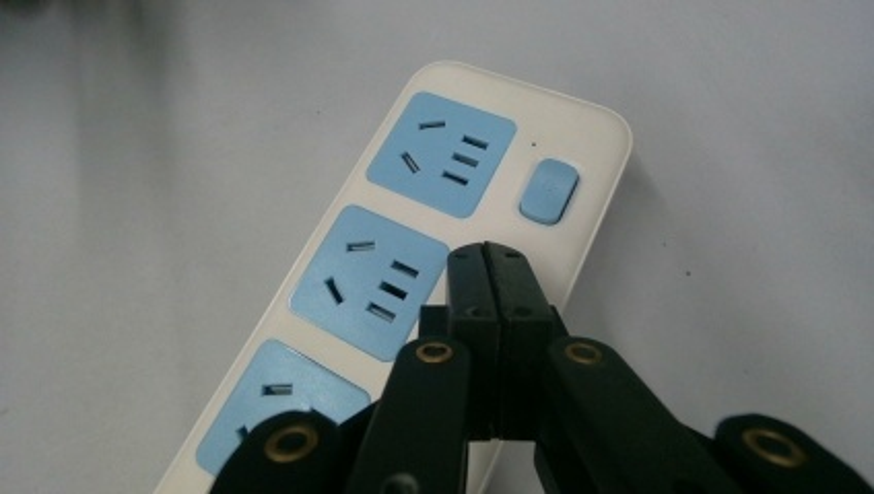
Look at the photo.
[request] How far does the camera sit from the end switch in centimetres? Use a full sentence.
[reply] The camera's distance to the end switch comes out to 12 cm.
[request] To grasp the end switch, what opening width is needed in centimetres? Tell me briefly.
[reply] In reality, the end switch is 1 cm wide.
